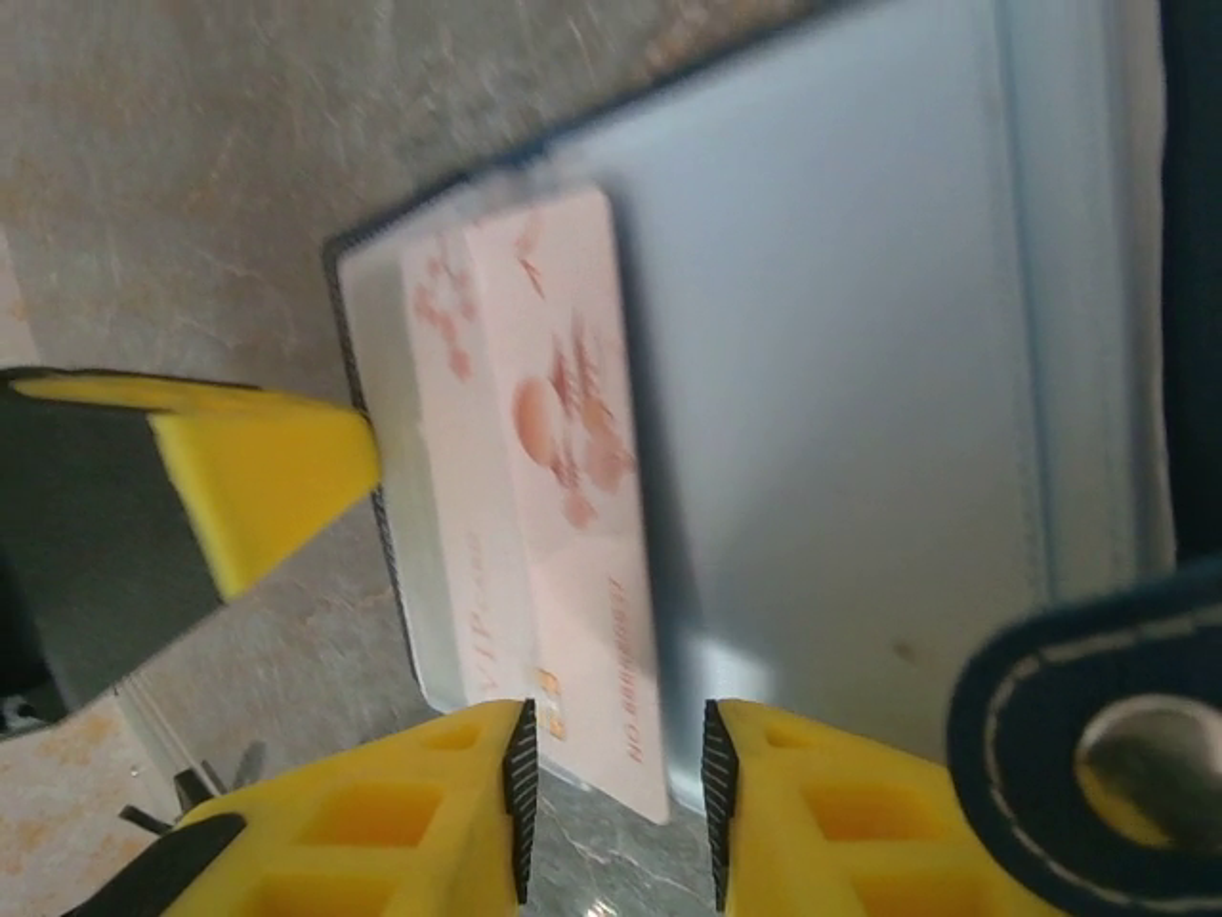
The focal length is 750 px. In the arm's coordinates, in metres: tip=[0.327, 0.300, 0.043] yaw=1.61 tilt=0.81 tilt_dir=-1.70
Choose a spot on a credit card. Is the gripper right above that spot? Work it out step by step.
Credit card: at (554, 478)
Spot straight below the gripper: (740, 655)
Error right in the picture ≈ -0.029 m
Error up in the picture ≈ 0.022 m
Picture right, in the arm's axes = (cos(yaw), sin(yaw)) = (cos(1.61), sin(1.61)) = (-0.039, 0.999)
Picture up, in the arm's axes = (-sin(yaw), cos(yaw)) = (-0.999, -0.039)
Move = error right * picture right + error up * picture up = -0.029 * (-0.039, 0.999) + 0.022 * (-0.999, -0.039) = (-0.021, -0.030) m
New position = tip + move = (0.327, 0.300) + (-0.021, -0.030) = (0.306, 0.270) m
Distance to move = sqrt((-0.021)^2 + (-0.030)^2) = 0.037 m
Lined up (within 0.02 m)? 0.037 >= 0.02, so no
